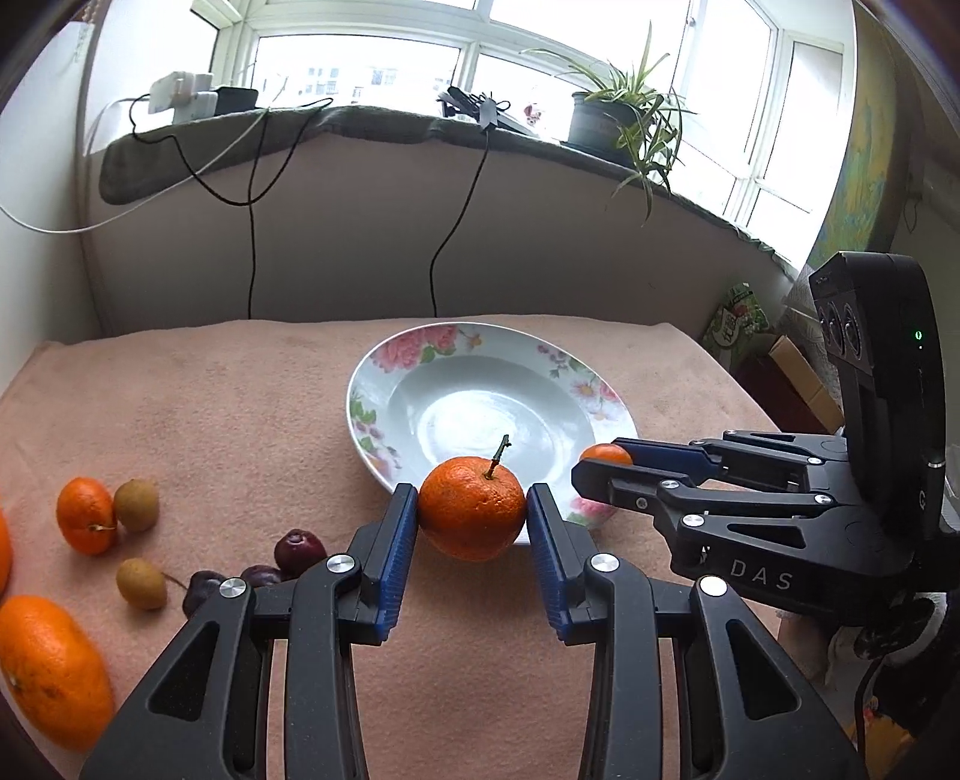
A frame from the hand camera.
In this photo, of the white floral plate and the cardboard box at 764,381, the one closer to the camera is the white floral plate.
